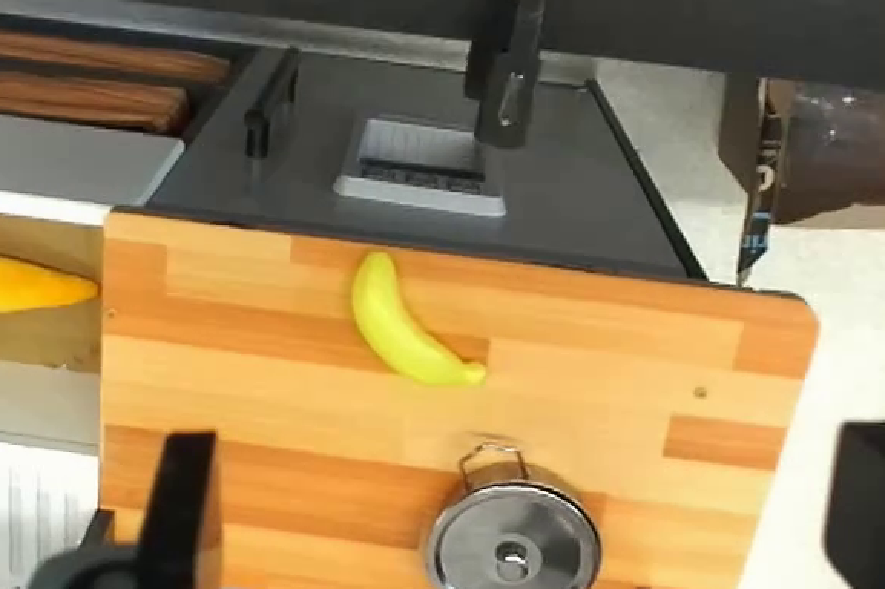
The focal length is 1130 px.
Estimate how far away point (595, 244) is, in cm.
68.1
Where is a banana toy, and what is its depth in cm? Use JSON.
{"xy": [401, 336], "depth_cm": 60.3}
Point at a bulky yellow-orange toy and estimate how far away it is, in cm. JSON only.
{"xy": [0, 284], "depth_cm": 72.2}
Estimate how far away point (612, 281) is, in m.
0.609
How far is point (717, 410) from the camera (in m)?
0.633
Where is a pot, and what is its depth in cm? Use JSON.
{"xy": [516, 552], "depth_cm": 64.6}
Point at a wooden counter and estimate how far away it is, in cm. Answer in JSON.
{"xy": [247, 388], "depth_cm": 66.0}
